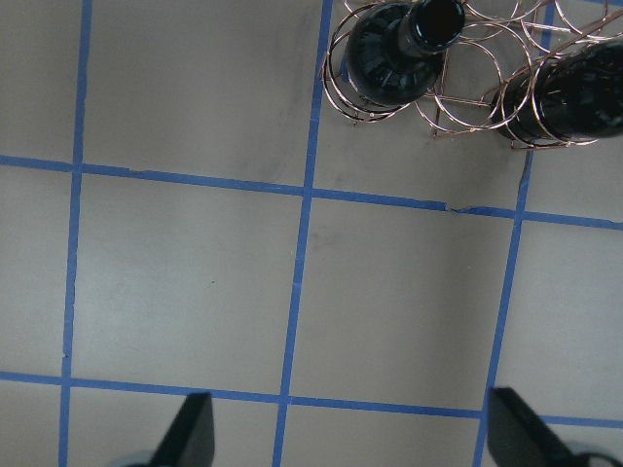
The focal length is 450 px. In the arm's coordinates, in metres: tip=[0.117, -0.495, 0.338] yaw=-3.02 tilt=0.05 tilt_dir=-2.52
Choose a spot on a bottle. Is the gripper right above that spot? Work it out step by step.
Bottle: pixel (396, 44)
Where the gripper would land: (313, 264)
Gap right in the image ≈ 0.043 m
Gap up in the image ≈ 0.164 m
Image right, in the arm's axes = (cos(yaw), sin(yaw)) = (cos(-3.02), sin(-3.02)) = (-0.993, -0.121)
Image up, in the arm's axes = (-sin(yaw), cos(yaw)) = (0.121, -0.993)
Move = gap right * image right + gap up * image up = 0.043 * (-0.993, -0.121) + 0.164 * (0.121, -0.993) = (-0.023, -0.168) m
New position = tip + move = (0.117, -0.495) + (-0.023, -0.168) = (0.094, -0.663) m
Distance to move = sqrt((-0.023)^2 + (-0.168)^2) = 0.170 m
Lined up (within 0.02 m)? 0.170 >= 0.02, so no
